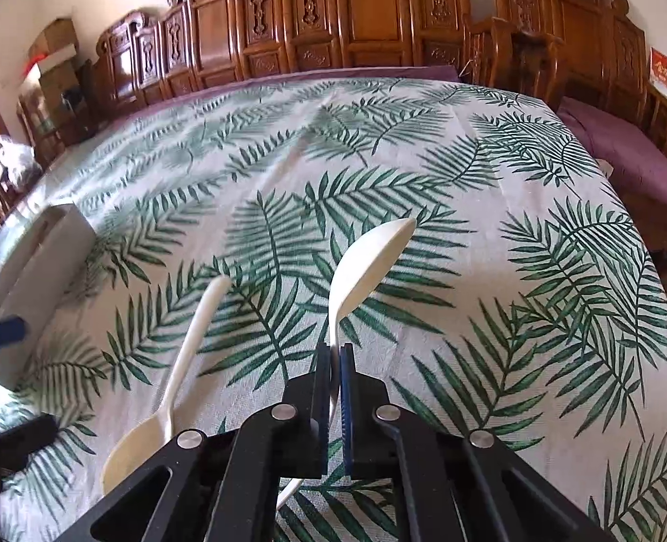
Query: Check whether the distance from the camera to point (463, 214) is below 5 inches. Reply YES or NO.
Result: NO.
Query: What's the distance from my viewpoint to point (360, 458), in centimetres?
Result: Approx. 6.6 centimetres.
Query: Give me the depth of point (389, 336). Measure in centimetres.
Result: Approx. 15.2 centimetres.
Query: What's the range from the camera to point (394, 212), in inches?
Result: Approx. 8.4 inches.
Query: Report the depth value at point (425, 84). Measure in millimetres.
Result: Approx. 411 millimetres.
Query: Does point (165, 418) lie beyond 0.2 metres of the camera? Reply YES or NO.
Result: NO.
